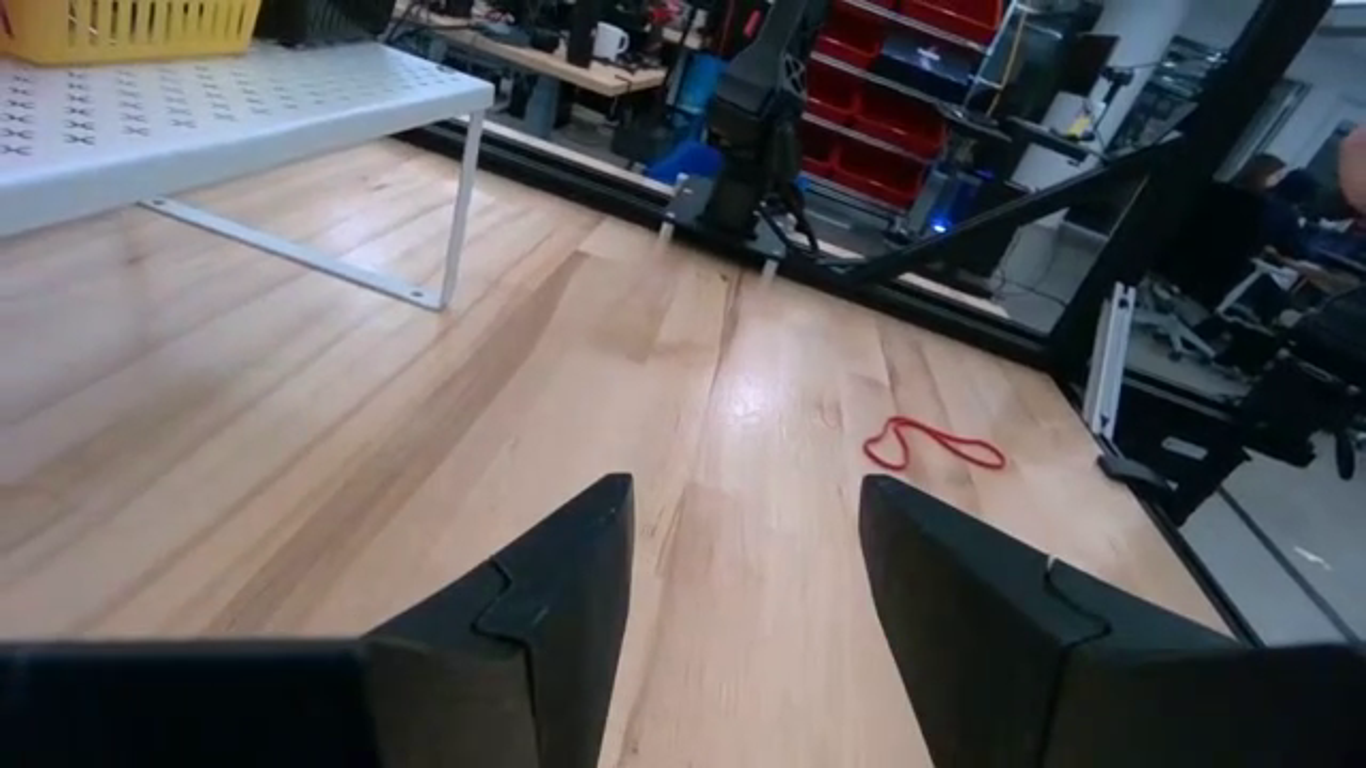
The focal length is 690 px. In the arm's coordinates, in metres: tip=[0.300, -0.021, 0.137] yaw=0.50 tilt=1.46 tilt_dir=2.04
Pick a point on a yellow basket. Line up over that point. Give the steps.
Yellow basket: at (92, 41)
Going straight down, the gripper lands: below the picture
Error right in the picture ~ -0.204 m
Error up in the picture ~ 0.144 m
Picture right, in the arm's axes = (cos(yaw), sin(yaw)) = (cos(0.50), sin(0.50)) = (0.878, 0.479)
Picture up, in the arm's axes = (-sin(yaw), cos(yaw)) = (-0.479, 0.878)
Move = error right * picture right + error up * picture up = -0.204 * (0.878, 0.479) + 0.144 * (-0.479, 0.878) = (-0.248, 0.029) m
Goal = tip + move = (0.300, -0.021) + (-0.248, 0.029) = (0.052, 0.008) m
Distance to move = sqrt((-0.248)**2 + 0.029**2) = 0.250 m
Lined up to begin with (within 0.02 m)? 0.250 >= 0.02, so no
